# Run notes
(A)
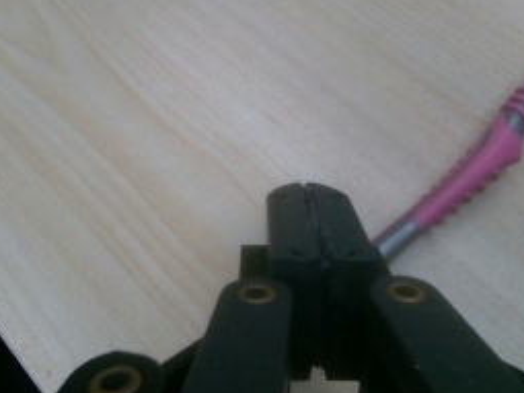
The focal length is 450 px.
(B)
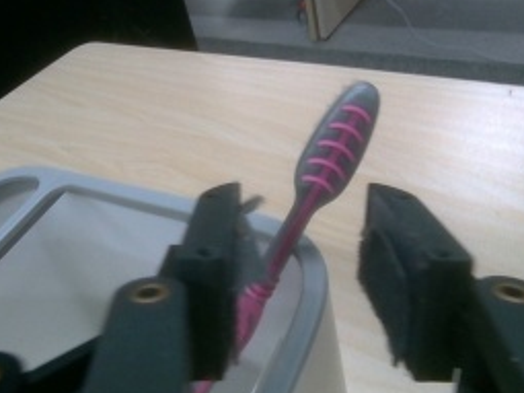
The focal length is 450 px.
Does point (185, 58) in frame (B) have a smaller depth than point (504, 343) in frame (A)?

No

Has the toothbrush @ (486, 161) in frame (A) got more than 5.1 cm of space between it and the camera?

Yes

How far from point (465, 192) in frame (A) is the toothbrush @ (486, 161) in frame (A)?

1.0 cm

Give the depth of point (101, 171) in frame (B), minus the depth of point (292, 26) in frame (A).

20.6 cm

